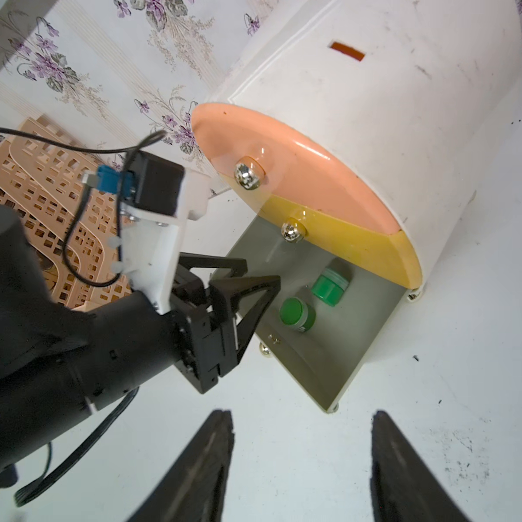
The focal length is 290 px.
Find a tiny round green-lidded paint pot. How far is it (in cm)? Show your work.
Position in the image: (296, 312)
Edge pixels: (281, 305), (313, 324)
Apparent span = sqrt((313 - 281)^2 + (324 - 305)^2) = 37 px
Real span: about 4.4 cm
Depth = focal length * real span / apparent span = 290 * 4.4 / 37 = 34.5 cm
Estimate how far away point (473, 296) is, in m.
0.30
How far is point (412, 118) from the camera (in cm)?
16.7
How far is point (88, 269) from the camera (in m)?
0.60
